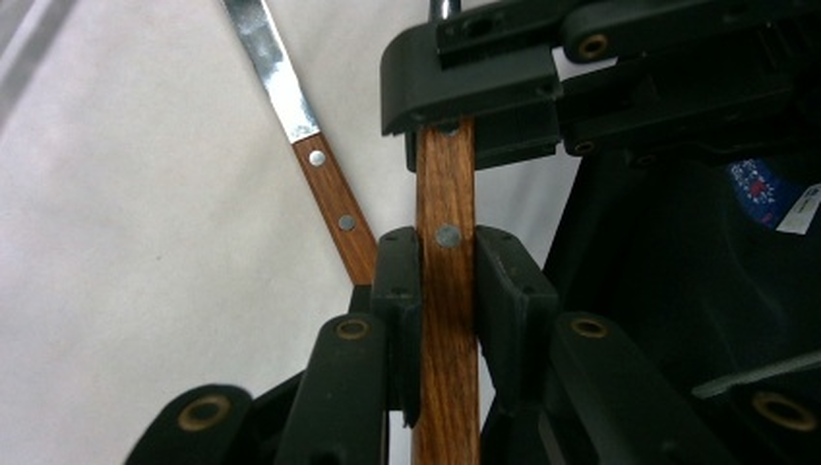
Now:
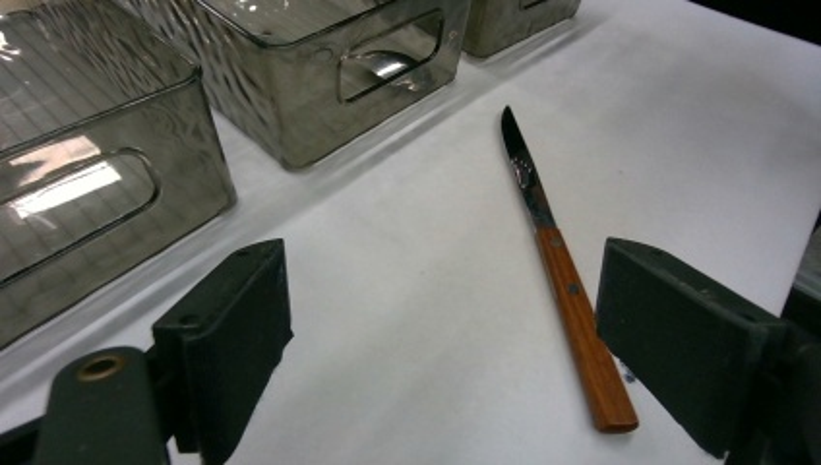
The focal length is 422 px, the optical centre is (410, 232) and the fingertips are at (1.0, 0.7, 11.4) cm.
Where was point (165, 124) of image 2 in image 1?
out of view
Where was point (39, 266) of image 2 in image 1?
out of view
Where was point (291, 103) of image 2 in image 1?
out of view
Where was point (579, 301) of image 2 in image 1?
[356, 236]
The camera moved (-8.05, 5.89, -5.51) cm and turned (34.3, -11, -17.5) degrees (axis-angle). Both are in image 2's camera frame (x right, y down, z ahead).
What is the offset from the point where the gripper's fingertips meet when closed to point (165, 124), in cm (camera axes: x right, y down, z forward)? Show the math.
In image 1: out of view, so can't triangulate
Depth by eye ≈ 16.1 cm
Right of the camera = (x - centre x) * depth / focal length = (165 - 410) * 16.1 / 422 = -9.3 cm
Down from the camera = (y - centre y) * depth / focal length = (124 - 232) * 16.1 / 422 = -4.1 cm
From the fingertips = (right, down, depth) - fingertips = (-9.3, -4.1, 16.1) - (1.0, 0.7, 11.4) = (-10.3, -4.8, 4.7) cm
Between the fingers? no
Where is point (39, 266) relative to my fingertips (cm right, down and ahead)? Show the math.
In image 1: out of view, so can't triangulate
Depth by eye ≈ 15.5 cm
Right of the camera ≈ -13.8 cm
Down from the camera ≈ 1.2 cm
From the fingertips = (right, down, depth) - fingertips = (-13.8, 1.2, 15.5) - (1.0, 0.7, 11.4) = (-14.8, 0.5, 4.1) cm
Between the fingers? no
